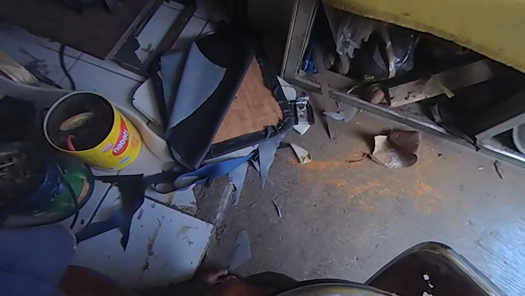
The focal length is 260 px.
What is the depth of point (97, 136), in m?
0.580
